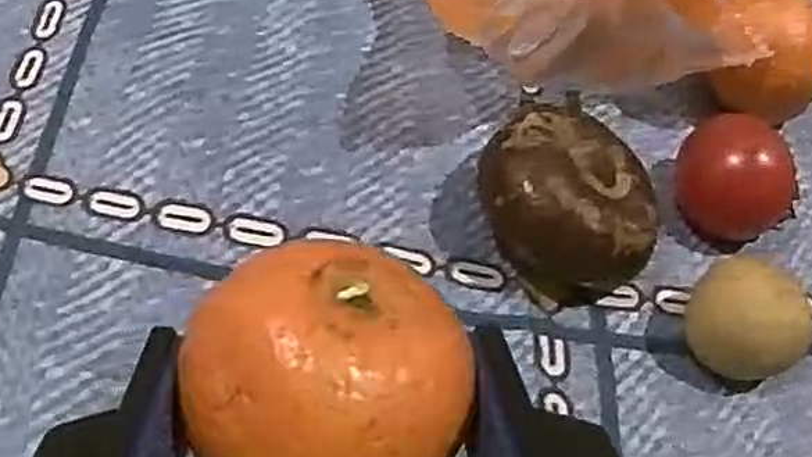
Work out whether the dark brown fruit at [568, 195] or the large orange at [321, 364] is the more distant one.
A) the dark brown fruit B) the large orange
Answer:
A
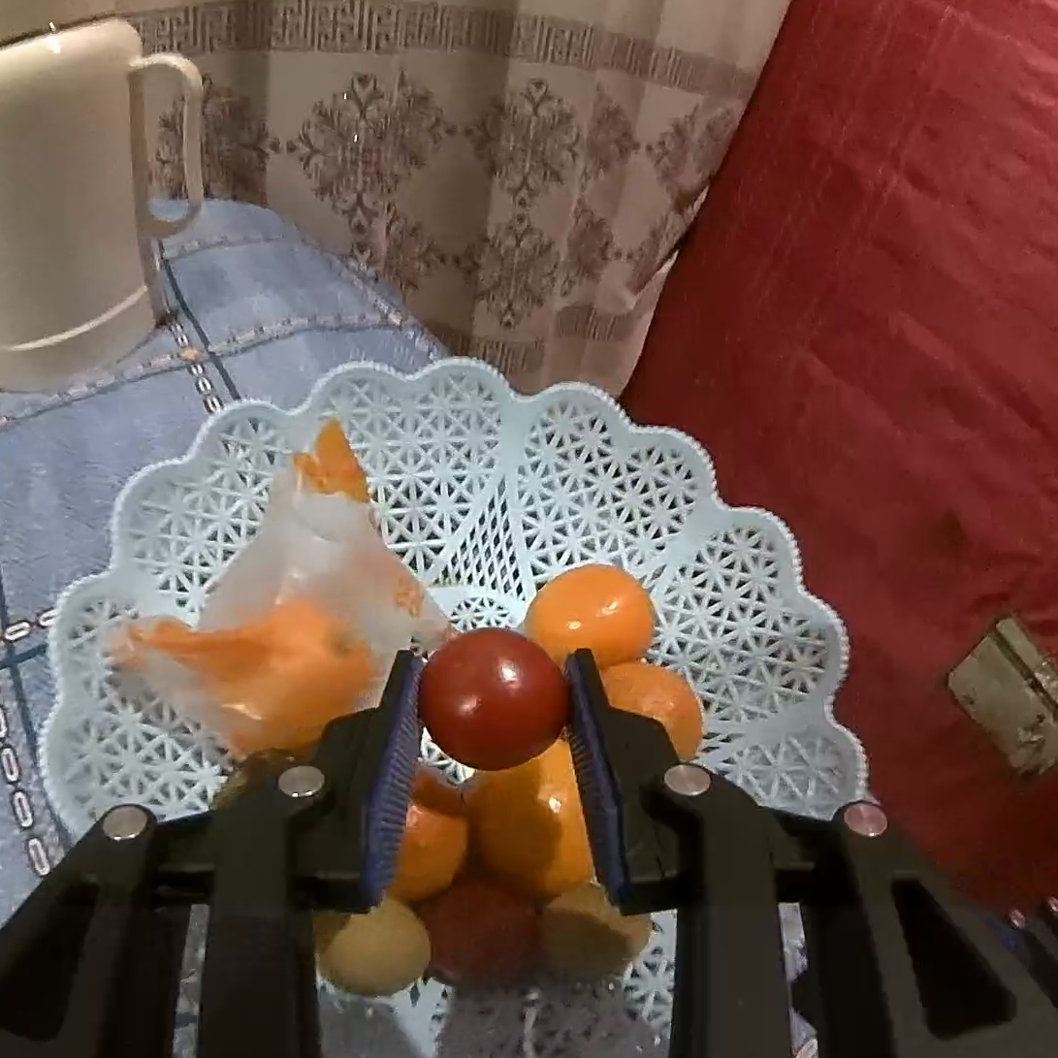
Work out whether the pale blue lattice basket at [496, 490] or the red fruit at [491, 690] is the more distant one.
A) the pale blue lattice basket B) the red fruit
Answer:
A
